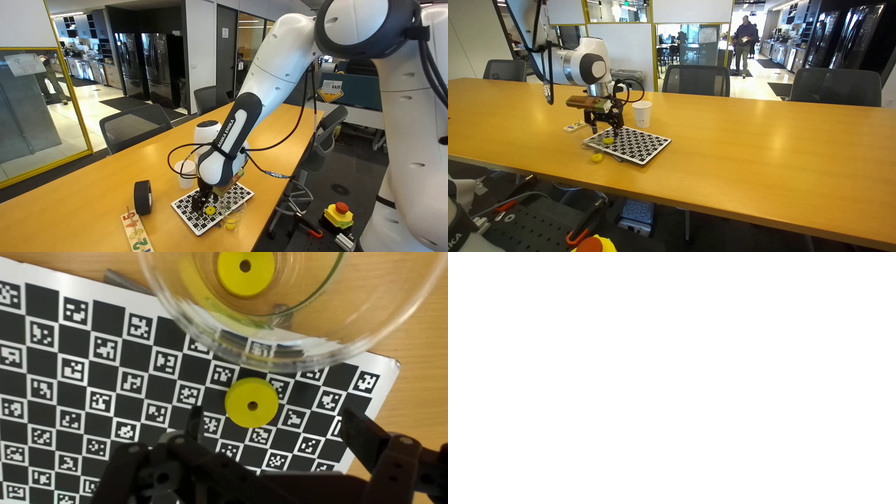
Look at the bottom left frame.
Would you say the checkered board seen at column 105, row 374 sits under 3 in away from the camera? Nope.
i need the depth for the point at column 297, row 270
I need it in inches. 6.9 in.
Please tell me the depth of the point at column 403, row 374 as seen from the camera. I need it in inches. 7.9 in.
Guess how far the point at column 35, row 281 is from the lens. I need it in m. 0.154 m.
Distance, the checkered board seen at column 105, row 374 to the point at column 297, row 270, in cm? 15.0 cm.
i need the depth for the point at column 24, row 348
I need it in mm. 169 mm.
